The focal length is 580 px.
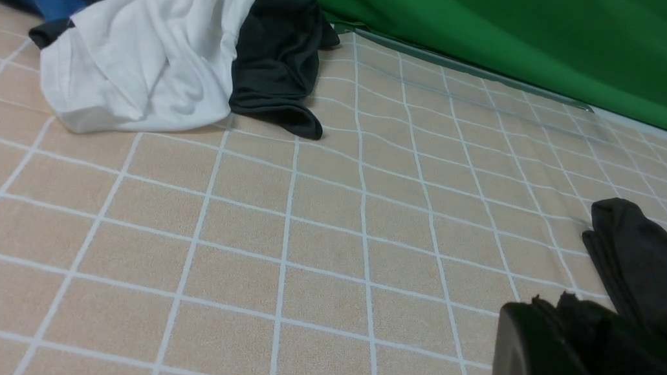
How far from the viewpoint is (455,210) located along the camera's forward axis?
40.3cm

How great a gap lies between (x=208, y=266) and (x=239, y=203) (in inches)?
2.16

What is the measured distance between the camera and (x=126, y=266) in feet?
0.897

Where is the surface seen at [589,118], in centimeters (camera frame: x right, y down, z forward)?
(27.2, -7.3, 62.8)

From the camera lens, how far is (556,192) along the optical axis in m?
0.473

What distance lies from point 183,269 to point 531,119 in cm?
40.9

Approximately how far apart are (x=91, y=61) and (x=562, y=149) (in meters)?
0.404

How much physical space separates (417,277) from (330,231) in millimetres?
57

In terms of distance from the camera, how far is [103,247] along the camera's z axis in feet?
0.910

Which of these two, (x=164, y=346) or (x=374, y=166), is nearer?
(x=164, y=346)

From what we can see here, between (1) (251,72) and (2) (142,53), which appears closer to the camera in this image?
(2) (142,53)

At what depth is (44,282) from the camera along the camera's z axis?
25.2cm

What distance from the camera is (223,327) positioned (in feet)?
0.864

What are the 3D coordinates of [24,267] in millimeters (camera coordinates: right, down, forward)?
(-135, 35, 255)

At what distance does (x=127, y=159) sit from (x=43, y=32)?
12.2 centimetres

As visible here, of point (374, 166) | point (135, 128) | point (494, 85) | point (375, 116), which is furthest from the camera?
point (494, 85)

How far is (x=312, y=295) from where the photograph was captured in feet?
0.972

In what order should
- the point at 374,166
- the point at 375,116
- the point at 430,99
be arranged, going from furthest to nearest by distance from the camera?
the point at 430,99, the point at 375,116, the point at 374,166

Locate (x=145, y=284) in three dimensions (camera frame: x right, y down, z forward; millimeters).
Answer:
(-87, 45, 269)

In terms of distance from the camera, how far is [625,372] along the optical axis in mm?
92

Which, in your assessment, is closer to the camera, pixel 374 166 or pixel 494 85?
pixel 374 166

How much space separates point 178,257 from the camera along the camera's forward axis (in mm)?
288

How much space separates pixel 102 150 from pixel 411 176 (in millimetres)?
207
